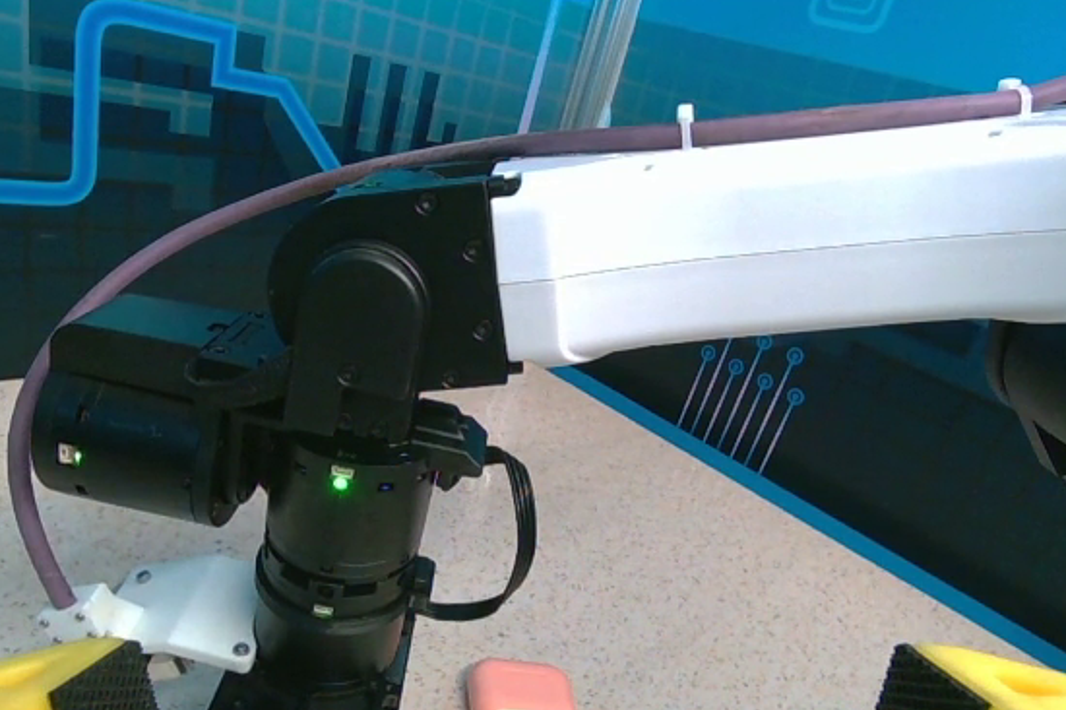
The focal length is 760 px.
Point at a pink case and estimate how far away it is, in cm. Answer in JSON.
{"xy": [518, 697], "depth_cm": 40.6}
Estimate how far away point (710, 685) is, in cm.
48.5
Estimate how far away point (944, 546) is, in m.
0.71
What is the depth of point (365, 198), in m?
0.20
